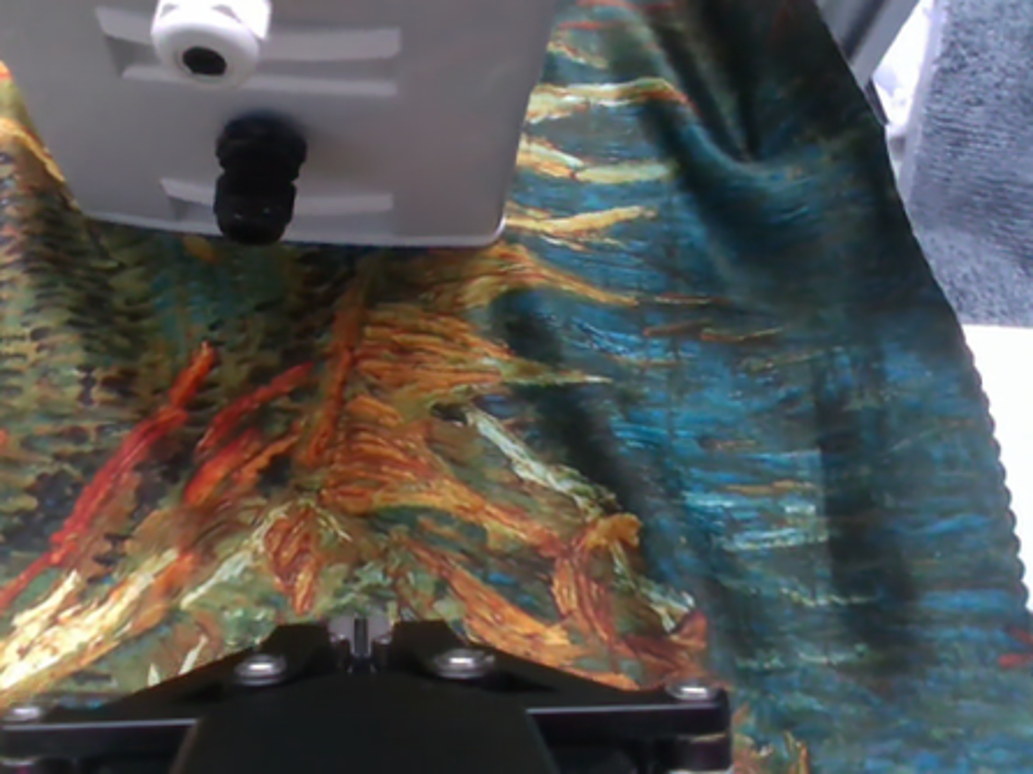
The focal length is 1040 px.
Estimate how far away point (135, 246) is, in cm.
40.9
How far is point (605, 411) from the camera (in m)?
0.38
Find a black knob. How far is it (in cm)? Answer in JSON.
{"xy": [258, 172], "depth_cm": 32.8}
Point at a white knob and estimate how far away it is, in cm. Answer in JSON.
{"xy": [211, 8], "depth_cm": 24.3}
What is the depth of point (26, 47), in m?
0.31
